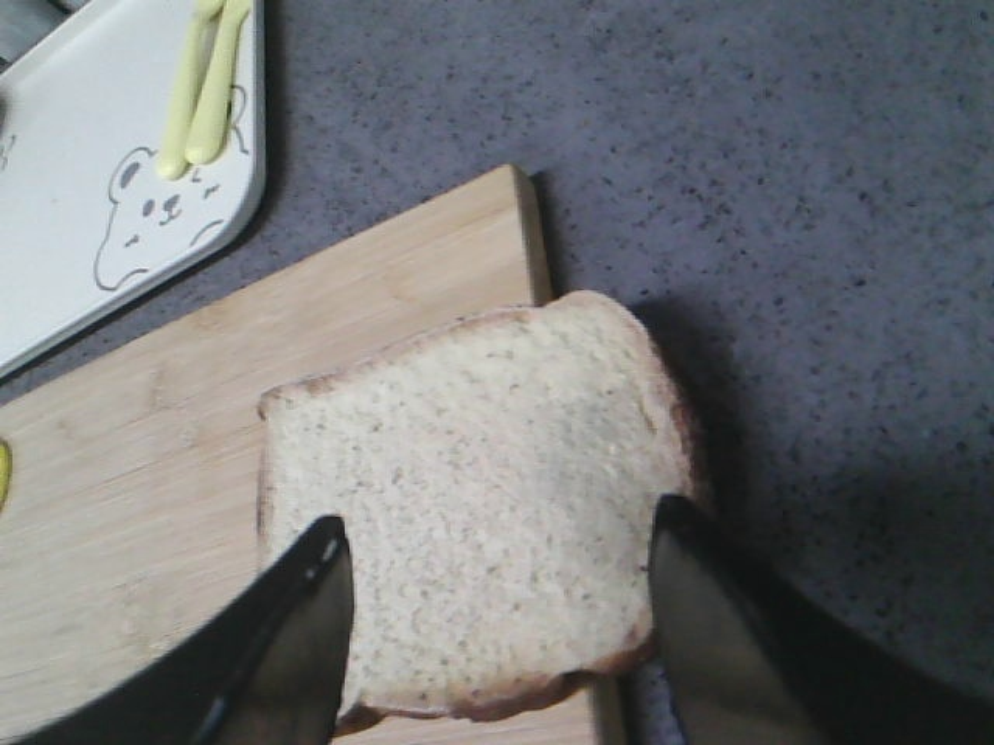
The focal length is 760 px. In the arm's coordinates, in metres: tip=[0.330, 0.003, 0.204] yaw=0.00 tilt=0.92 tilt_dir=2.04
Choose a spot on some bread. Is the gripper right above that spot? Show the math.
Bread: pixel (494, 457)
Where the gripper would land: (713, 621)
Gap right in the picture ≈ -0.043 m
Gap up in the picture ≈ 0.042 m
Picture right, in the arm's axes = (cos(yaw), sin(yaw)) = (cos(0.00), sin(0.00)) = (1.000, 0.000)
Picture up, in the arm's axes = (-sin(yaw), cos(yaw)) = (0.000, 1.000)
Move = gap right * picture right + gap up * picture up = -0.043 * (1.000, 0.000) + 0.042 * (0.000, 1.000) = (-0.043, 0.042) m
New position = tip + move = (0.330, 0.003) + (-0.043, 0.042) = (0.287, 0.045) m
Length of the move = sqrt((-0.043)^2 + 0.042^2) = 0.060 m
Lined up (within 0.02 m)? 0.060 >= 0.02, so no
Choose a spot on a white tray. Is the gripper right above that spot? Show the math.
White tray: pixel (95, 228)
Where the gripper would land: (713, 621)
Gap right in the picture ≈ -0.308 m
Gap up in the picture ≈ 0.223 m
Picture right, in the arm's axes = (cos(yaw), sin(yaw)) = (cos(0.00), sin(0.00)) = (1.000, 0.000)
Picture up, in the arm's axes = (-sin(yaw), cos(yaw)) = (0.000, 1.000)
Move = gap right * picture right + gap up * picture up = -0.308 * (1.000, 0.000) + 0.223 * (0.000, 1.000) = (-0.308, 0.223) m
New position = tip + move = (0.330, 0.003) + (-0.308, 0.223) = (0.022, 0.226) m
Length of the move = sqrt((-0.308)^2 + 0.223^2) = 0.380 m
Lined up (within 0.02 m)? 0.380 >= 0.02, so no
